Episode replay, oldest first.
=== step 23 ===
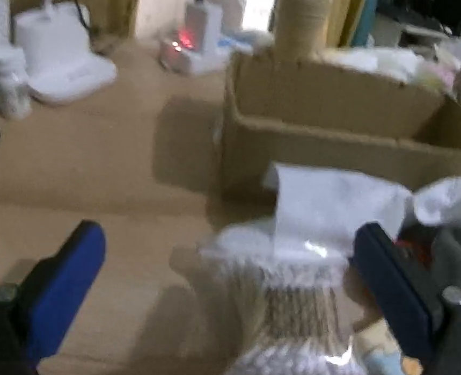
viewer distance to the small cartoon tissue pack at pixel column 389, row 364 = 0.134 metres.
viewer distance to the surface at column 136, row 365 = 0.141 metres.
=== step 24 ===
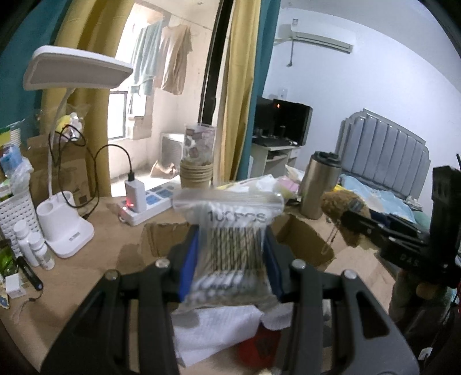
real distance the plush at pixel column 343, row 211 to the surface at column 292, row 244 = 0.168 metres.
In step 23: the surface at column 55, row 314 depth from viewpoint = 0.076 metres.
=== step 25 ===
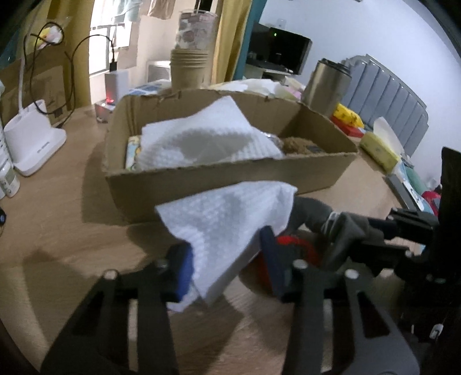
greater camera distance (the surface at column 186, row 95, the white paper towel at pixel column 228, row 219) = The surface at column 186, row 95.
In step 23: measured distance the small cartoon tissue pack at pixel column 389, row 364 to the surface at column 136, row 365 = 0.123 metres.
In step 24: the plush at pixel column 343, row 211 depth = 0.166 metres.
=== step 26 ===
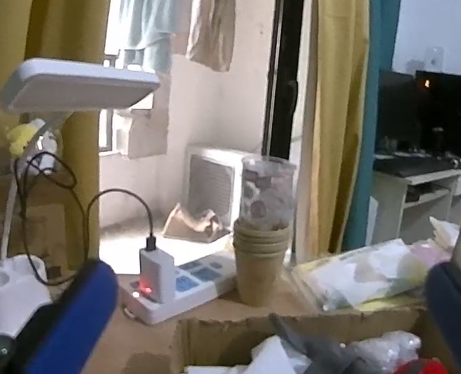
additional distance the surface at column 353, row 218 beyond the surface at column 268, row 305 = 0.780 metres.
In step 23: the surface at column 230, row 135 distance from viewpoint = 0.208 metres.
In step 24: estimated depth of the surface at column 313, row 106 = 1.802 metres.
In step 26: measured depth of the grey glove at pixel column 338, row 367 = 0.287 metres.
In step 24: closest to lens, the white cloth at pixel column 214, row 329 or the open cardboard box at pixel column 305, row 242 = The white cloth.
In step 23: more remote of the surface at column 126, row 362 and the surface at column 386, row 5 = The surface at column 386, row 5.
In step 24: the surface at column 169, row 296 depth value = 0.062 metres.
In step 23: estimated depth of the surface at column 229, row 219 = 0.225 metres.
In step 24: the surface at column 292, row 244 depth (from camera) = 0.311 metres.
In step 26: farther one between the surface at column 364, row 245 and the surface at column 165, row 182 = The surface at column 165, row 182.
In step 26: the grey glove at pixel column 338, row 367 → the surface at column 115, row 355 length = 0.234 metres.
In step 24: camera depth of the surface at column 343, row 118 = 1.689 metres.
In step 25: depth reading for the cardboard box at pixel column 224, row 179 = 0.116 metres.
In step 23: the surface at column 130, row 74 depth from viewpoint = 0.356 metres.
